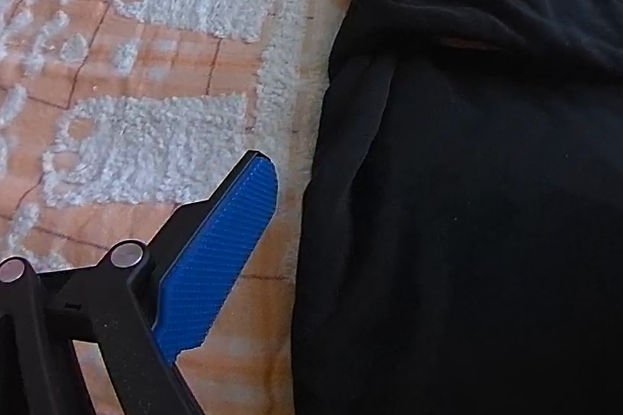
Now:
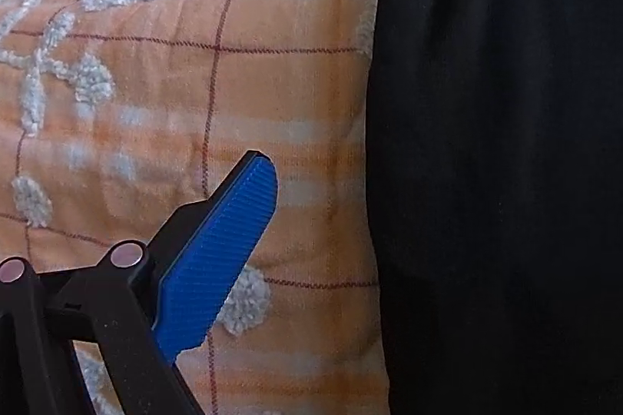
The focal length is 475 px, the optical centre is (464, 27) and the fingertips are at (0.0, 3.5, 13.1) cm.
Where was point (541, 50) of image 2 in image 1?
[447, 286]
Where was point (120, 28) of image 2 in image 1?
[80, 231]
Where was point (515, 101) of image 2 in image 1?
[419, 335]
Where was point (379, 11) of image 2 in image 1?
[302, 243]
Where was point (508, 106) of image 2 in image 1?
[413, 339]
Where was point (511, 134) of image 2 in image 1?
[414, 362]
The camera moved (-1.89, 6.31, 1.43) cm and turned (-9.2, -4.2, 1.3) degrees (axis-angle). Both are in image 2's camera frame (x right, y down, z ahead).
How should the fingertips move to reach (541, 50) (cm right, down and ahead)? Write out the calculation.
In image 1: (447, 286)
Lens distortion: too large to triangulate
Depth by eye ≈ 15.9 cm
Right of the camera = (x - centre x) · depth / focal length = (541 - 464) · 15.9 / 475 = 2.6 cm
Down from the camera = (y - centre y) · depth / focal length = (50 - 27) · 15.9 / 475 = 0.8 cm
Offset = (right, down, depth) - fingertips = (2.6, 0.8, 15.9) - (0.0, 3.5, 13.1) = (2.6, -2.7, 2.8) cm
If I closed now, would that point be between the fingertips? no
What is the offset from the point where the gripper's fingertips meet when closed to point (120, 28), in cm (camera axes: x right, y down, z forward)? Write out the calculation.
In image 1: (80, 231)
Lens distortion: too large to triangulate
Depth by eye ≈ 14.1 cm
Right of the camera ≈ -12.7 cm
Down from the camera ≈ 0.0 cm
Offset = (right, down, depth) - fingertips = (-12.7, 0.0, 14.1) - (0.0, 3.5, 13.1) = (-12.7, -3.5, 1.0) cm
If I closed now, would that point be between the fingertips? no
